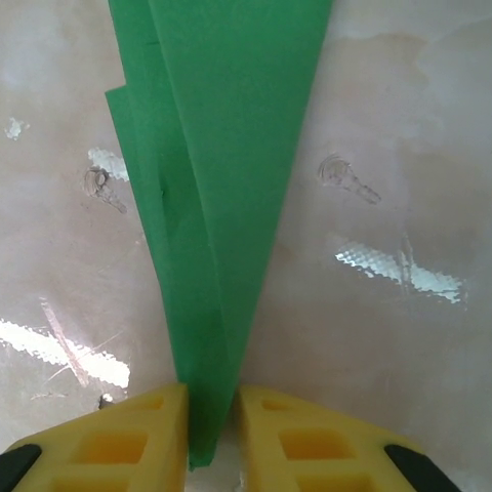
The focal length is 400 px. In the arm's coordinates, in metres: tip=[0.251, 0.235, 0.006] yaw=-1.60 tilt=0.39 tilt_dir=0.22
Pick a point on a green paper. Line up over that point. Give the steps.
Green paper: at (208, 110)
Going straight down, the gripper lands at: (215, 402)
Offset right in the image: about -0.001 m
Offset up in the image: about 0.066 m
Image right, in the arm's axes = (cos(yaw), sin(yaw)) = (cos(-1.60), sin(-1.60)) = (-0.029, -1.000)
Image up, in the arm's axes = (-sin(yaw), cos(yaw)) = (1.000, -0.029)
Move = offset right * image right + offset up * image up = -0.001 * (-0.029, -1.000) + 0.066 * (1.000, -0.029) = (0.066, -0.001) m
New position = tip + move = (0.251, 0.235) + (0.066, -0.001) = (0.317, 0.234) m
Length of the move = sqrt(0.066^2 + (-0.001)^2) = 0.066 m
Lined up before the move (within 0.02 m)? 0.066 >= 0.02, so no
